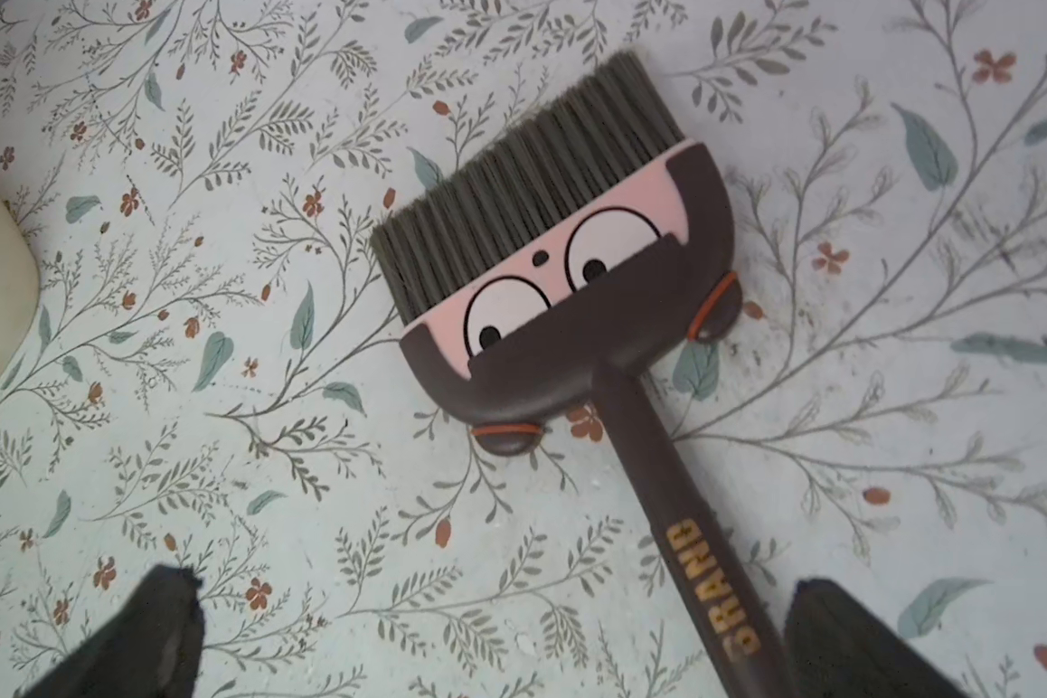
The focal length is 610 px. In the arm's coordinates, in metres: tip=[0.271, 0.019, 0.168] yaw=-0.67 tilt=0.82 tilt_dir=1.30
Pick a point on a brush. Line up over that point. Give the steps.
Brush: at (555, 263)
Where the gripper would land: (641, 522)
Gap right in the image: about -0.030 m
Gap up in the image: about 0.095 m
Image right, in the arm's axes = (cos(yaw), sin(yaw)) = (cos(-0.67), sin(-0.67)) = (0.784, -0.621)
Image up, in the arm's axes = (-sin(yaw), cos(yaw)) = (0.621, 0.784)
Move = gap right * image right + gap up * image up = -0.030 * (0.784, -0.621) + 0.095 * (0.621, 0.784) = (0.035, 0.093) m
New position = tip + move = (0.271, 0.019) + (0.035, 0.093) = (0.306, 0.112) m
Distance to move = sqrt(0.035^2 + 0.093^2) = 0.099 m
Lined up before the move (within 0.02 m)? 0.099 >= 0.02, so no
